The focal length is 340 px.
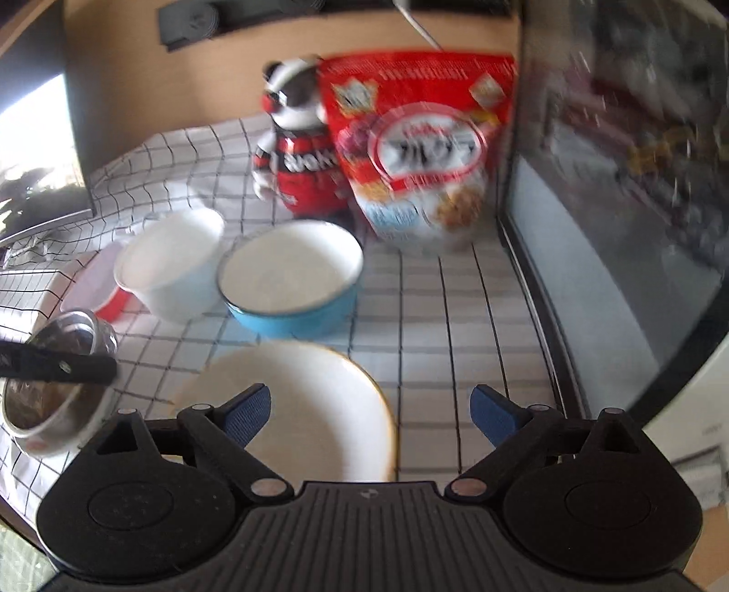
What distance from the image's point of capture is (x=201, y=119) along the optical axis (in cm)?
43.1

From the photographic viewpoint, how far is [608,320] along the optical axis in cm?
18.0

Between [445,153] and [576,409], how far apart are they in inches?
11.67

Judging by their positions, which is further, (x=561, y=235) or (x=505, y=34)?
(x=505, y=34)

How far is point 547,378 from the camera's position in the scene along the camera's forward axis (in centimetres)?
26.9

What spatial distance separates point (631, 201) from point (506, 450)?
0.678ft

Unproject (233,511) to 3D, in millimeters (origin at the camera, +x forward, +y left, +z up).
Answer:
(47, 23, -35)

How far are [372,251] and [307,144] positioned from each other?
6.18 inches

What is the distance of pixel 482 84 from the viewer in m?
0.306

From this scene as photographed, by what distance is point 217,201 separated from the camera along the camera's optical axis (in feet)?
1.516

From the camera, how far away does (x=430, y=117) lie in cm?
33.3

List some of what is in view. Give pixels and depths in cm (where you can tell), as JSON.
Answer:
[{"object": "blue bowl", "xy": [291, 283]}, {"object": "white paper bowl", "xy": [168, 269], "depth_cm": 38.8}]

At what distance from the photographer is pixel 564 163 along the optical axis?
0.979 ft

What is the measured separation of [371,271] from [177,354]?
0.237m

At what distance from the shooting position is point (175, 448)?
74 millimetres

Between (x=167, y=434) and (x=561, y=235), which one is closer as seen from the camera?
(x=167, y=434)

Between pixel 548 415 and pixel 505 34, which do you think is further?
pixel 505 34

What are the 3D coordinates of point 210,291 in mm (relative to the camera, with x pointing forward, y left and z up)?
(350, 179, 15)
